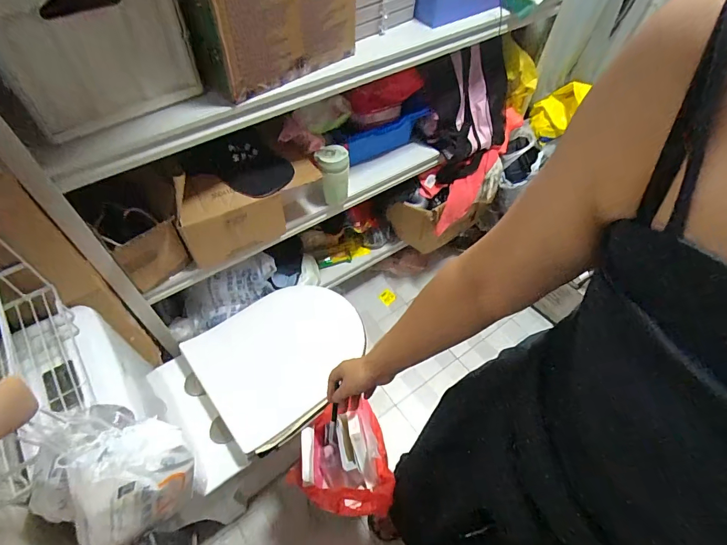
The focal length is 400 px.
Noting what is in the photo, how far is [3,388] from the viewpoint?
0.373 metres

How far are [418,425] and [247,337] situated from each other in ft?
2.059

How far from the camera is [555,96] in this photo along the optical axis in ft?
4.553

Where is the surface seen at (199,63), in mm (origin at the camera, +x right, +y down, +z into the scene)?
(-332, -423, 813)

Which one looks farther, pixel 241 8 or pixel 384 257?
pixel 384 257

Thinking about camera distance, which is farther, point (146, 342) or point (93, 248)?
point (146, 342)

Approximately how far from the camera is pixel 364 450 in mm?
937

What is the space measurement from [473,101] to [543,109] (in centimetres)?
33.2

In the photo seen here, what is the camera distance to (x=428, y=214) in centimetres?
133.2

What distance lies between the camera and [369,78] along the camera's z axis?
91.6 cm

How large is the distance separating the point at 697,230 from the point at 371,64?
852 mm

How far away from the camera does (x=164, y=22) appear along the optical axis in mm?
666

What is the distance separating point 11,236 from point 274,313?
604 millimetres

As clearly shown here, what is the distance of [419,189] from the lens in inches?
52.97

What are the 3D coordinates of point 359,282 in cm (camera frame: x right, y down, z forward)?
(-1.8, 3.9, 160.3)

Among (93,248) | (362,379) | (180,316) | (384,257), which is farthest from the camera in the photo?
(384,257)

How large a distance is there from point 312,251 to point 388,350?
35.24 inches

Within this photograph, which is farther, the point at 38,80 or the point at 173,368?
the point at 173,368

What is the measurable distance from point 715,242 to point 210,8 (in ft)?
2.612

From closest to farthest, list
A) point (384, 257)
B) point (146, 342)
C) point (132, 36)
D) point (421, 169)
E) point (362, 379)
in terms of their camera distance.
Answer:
point (362, 379) → point (132, 36) → point (146, 342) → point (421, 169) → point (384, 257)

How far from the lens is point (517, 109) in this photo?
53.74 inches

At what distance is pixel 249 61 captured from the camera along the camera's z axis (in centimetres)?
80.0

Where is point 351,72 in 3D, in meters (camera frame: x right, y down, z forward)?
(-0.026, -0.436, 0.875)
